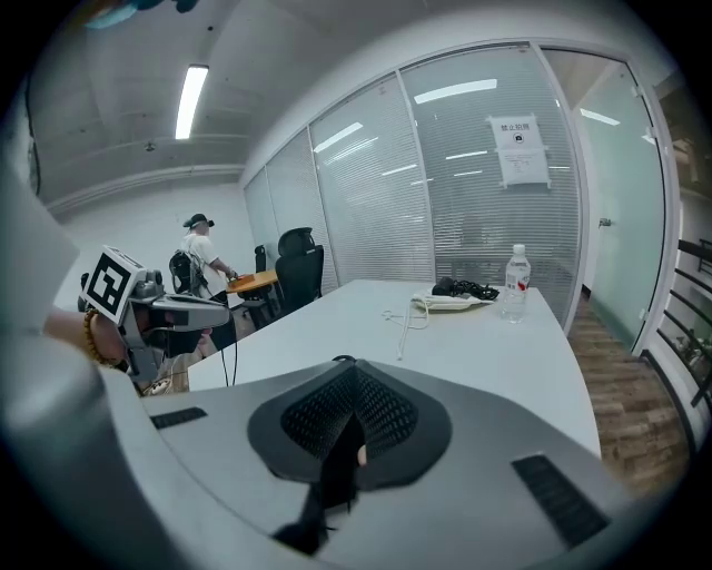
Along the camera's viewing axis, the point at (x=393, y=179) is 120.8 cm out.
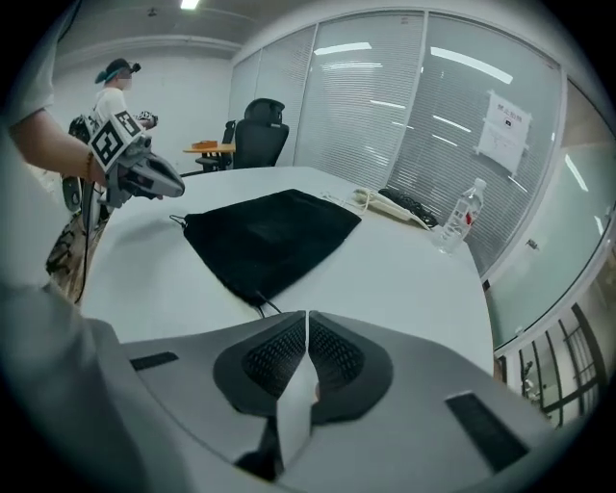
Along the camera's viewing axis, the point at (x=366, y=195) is 44.5 cm out.
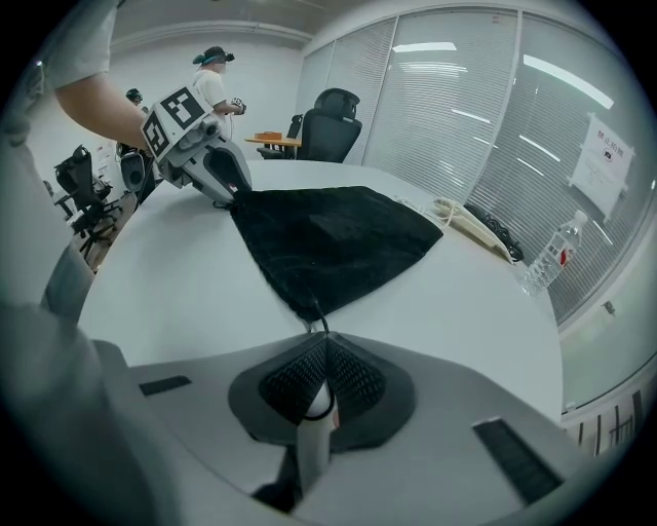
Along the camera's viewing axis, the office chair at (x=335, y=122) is 72.8 cm out.
